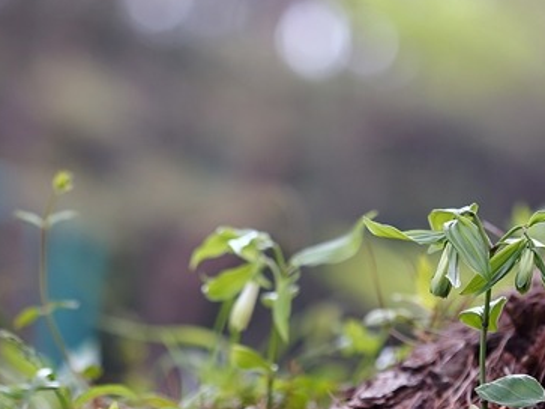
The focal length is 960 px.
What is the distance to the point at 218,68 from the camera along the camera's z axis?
7010 millimetres

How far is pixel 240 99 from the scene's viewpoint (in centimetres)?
694

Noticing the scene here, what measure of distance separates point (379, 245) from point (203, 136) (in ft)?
11.4

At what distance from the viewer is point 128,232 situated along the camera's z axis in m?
6.16

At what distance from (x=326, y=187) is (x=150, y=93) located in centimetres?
144

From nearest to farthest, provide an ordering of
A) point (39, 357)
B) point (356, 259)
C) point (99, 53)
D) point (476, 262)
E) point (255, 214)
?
point (476, 262), point (39, 357), point (356, 259), point (255, 214), point (99, 53)

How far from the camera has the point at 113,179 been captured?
21.4 feet

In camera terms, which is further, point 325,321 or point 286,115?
point 286,115

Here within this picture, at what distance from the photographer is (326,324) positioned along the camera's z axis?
1.09m

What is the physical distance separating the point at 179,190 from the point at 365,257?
2.88 m

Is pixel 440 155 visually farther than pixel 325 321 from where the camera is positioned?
Yes

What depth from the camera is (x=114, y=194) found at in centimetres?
630

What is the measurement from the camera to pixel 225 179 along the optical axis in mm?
6844

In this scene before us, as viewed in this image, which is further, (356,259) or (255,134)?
(255,134)

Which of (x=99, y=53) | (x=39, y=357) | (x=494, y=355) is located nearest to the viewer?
(x=494, y=355)

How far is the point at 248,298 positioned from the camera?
2.60ft

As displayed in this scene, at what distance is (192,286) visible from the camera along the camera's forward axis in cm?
569

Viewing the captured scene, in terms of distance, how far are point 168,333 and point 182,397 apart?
9 centimetres

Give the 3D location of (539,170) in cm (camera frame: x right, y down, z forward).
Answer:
(193, -24, 684)

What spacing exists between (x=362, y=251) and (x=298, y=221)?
2.21 m

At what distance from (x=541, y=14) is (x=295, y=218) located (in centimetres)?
358

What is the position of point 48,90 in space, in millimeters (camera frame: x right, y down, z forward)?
(-1459, -745, 6412)

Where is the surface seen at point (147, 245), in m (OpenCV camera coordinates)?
(-0.82, 0.27, 6.49)
